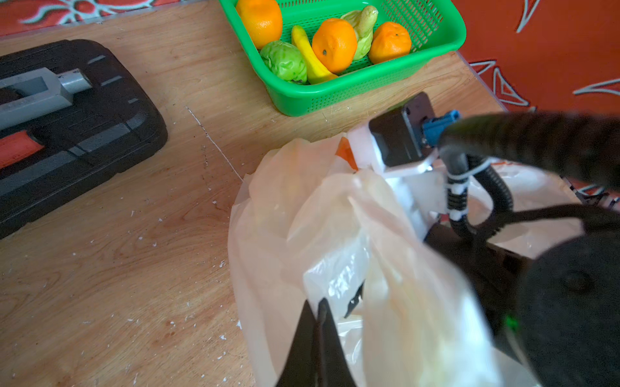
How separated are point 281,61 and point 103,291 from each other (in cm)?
33.4

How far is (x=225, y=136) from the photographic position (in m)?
0.322

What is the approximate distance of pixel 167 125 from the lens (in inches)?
12.14

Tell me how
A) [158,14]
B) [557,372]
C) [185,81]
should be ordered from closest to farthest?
[557,372] → [185,81] → [158,14]

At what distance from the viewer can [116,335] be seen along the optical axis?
229 millimetres

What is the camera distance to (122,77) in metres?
0.247

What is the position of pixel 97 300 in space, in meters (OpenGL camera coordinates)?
(-0.235, -0.115, -0.234)

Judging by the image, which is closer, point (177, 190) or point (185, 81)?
point (177, 190)

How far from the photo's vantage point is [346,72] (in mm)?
406

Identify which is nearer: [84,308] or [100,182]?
[84,308]

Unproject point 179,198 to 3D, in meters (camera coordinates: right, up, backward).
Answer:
(-0.177, -0.015, -0.282)

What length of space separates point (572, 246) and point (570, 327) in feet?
0.075

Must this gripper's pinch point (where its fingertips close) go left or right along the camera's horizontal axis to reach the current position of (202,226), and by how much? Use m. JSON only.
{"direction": "left", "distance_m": 0.143}

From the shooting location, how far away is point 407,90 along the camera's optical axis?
43.1cm

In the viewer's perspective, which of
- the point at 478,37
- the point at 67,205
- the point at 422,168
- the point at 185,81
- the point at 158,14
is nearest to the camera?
the point at 422,168

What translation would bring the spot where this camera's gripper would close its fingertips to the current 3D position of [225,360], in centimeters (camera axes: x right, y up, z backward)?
(-9.9, -13.0, -14.7)

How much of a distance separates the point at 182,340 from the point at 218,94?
12.23 inches

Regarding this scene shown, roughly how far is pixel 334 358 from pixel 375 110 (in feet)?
1.295

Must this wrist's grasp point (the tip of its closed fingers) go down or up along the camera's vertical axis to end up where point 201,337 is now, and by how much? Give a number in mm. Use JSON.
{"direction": "down", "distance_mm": 108}

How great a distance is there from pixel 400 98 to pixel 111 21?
19.72 inches

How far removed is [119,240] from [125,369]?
0.413 ft

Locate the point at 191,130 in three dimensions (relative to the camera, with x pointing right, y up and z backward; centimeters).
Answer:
(-17.8, 7.6, -31.4)

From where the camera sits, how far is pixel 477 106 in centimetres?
46.0

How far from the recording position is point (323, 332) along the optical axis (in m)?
0.072

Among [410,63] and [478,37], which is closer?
[410,63]

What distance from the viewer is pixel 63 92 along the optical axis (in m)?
0.215

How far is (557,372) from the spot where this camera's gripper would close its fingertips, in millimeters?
78
